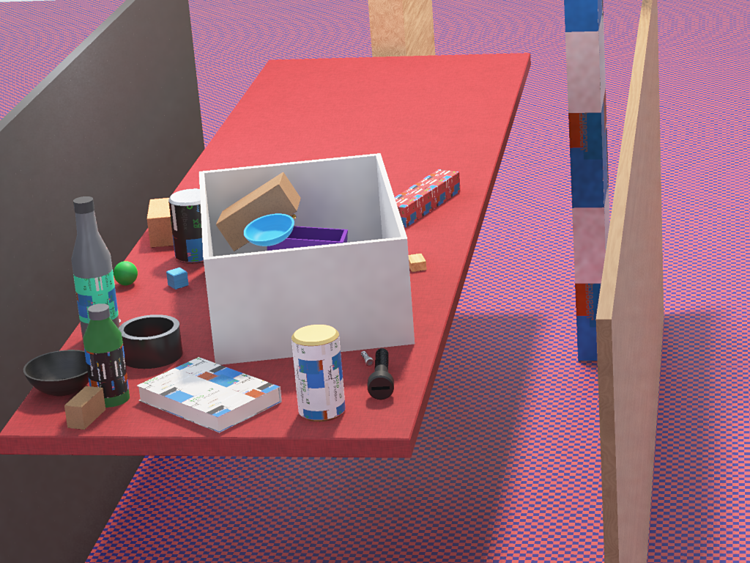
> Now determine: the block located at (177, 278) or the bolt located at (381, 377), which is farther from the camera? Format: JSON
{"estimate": "block"}
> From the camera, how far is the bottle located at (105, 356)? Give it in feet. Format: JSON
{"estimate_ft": 9}
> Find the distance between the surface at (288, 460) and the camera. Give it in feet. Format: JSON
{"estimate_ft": 13}
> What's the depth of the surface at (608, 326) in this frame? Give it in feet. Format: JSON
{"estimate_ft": 9}
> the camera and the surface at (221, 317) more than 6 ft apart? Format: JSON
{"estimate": true}
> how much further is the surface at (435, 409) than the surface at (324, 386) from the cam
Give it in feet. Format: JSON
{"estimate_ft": 5}
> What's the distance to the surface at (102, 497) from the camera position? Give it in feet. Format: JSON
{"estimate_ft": 13}
